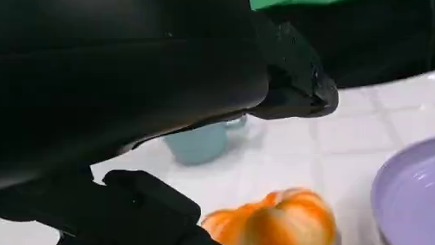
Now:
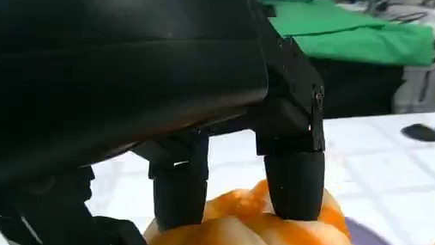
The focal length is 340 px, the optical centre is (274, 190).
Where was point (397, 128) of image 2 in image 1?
out of view
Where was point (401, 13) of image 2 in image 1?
out of view
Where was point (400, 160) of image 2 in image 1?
out of view
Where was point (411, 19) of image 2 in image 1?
out of view
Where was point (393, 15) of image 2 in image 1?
out of view
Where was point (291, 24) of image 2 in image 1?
out of view
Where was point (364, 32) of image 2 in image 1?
out of view
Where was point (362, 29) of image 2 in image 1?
out of view
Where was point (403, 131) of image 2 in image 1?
out of view
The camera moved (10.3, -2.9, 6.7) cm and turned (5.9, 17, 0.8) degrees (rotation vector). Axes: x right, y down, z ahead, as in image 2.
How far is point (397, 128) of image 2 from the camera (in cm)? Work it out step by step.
In image 1: out of view, so can't triangulate
Estimated depth ≈ 50.3 cm
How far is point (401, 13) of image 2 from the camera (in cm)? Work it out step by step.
In image 1: out of view, so can't triangulate
Estimated depth ≈ 114.9 cm
